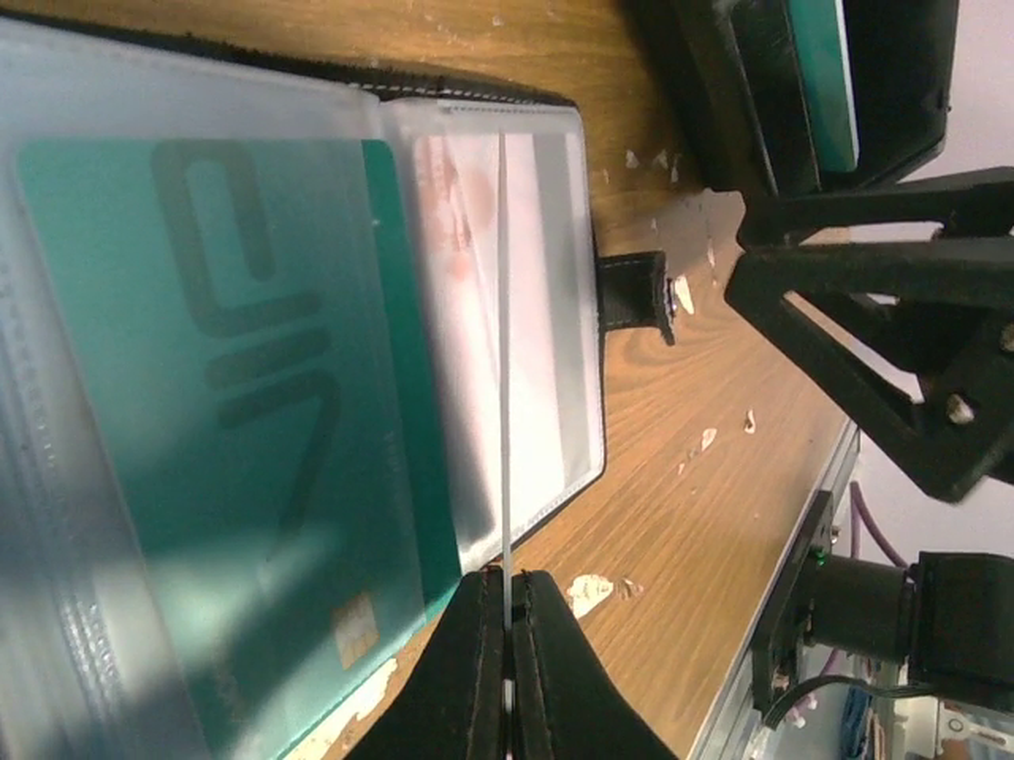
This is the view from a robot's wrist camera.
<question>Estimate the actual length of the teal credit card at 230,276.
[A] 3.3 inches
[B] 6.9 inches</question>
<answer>A</answer>
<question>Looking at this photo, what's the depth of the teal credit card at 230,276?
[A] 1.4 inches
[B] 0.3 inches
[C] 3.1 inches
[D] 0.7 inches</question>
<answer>C</answer>
